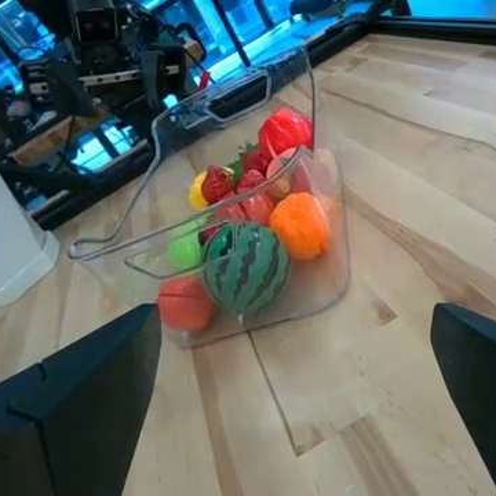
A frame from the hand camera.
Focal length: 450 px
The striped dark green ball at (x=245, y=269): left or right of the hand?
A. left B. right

A. left

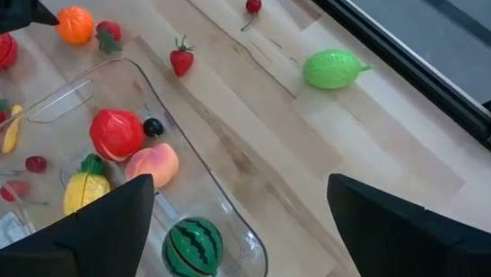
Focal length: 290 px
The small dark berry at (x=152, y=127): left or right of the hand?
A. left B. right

A. left

